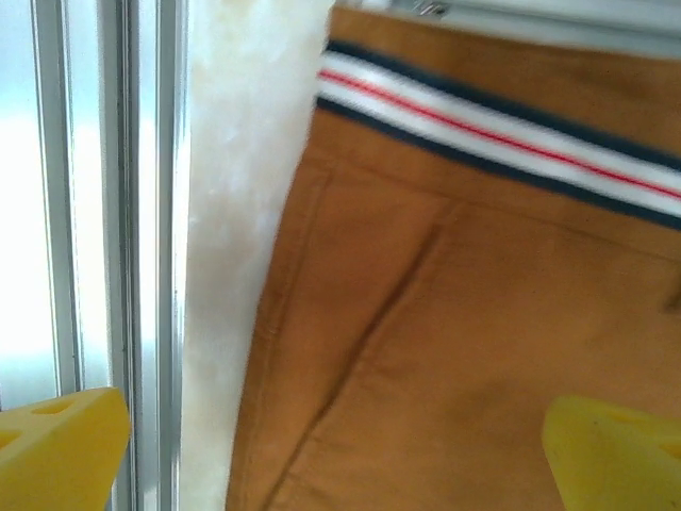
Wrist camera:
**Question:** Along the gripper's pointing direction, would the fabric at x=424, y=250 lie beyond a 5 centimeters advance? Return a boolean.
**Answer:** true

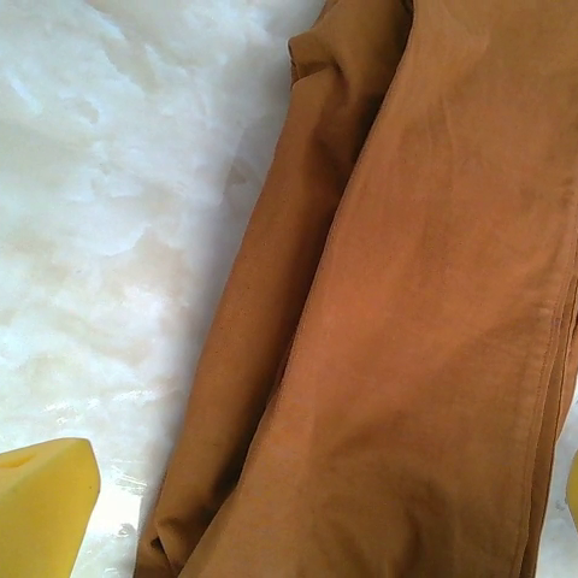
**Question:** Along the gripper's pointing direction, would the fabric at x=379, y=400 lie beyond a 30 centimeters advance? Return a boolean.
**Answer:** false

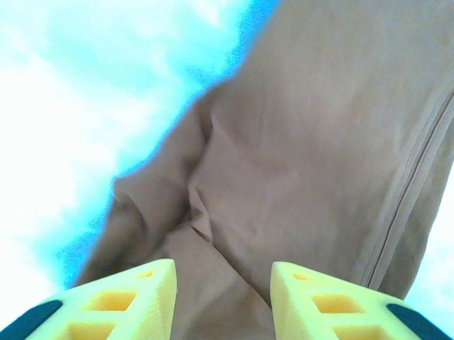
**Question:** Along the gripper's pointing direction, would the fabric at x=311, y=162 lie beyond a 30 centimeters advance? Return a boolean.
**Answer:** false

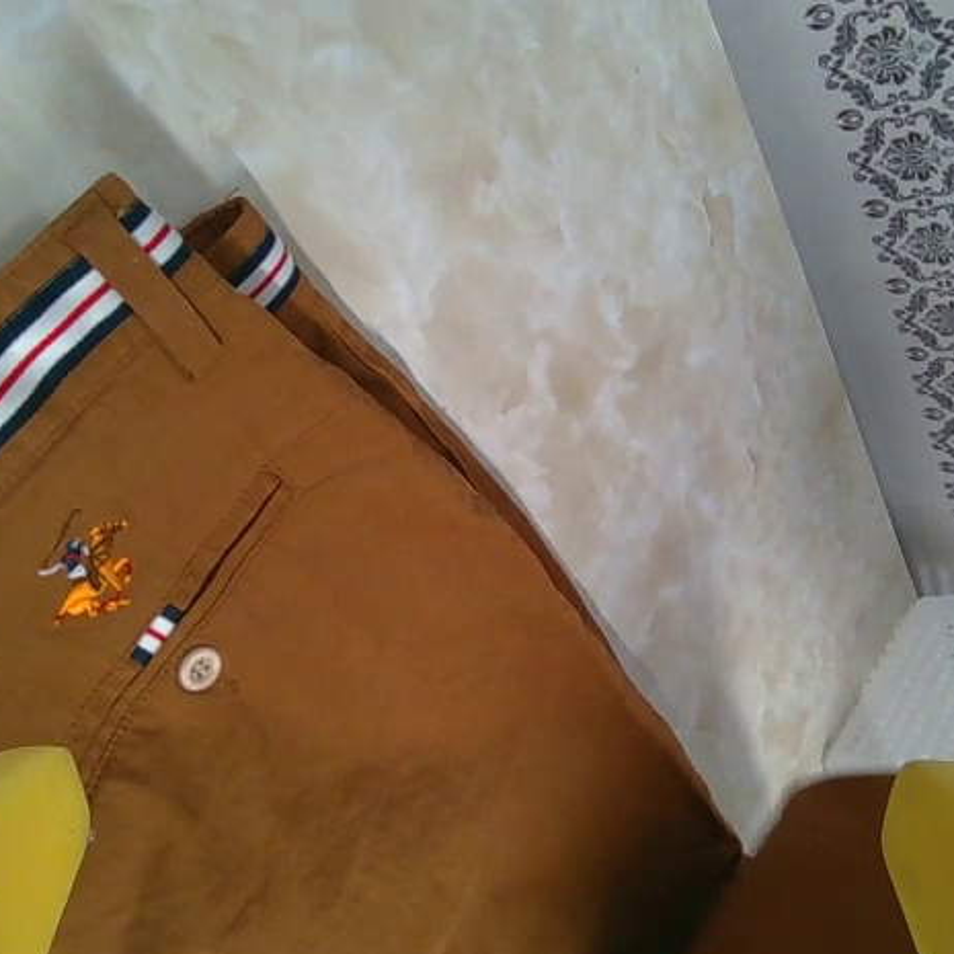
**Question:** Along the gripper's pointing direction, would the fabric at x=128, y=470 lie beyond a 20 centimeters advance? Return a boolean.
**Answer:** false

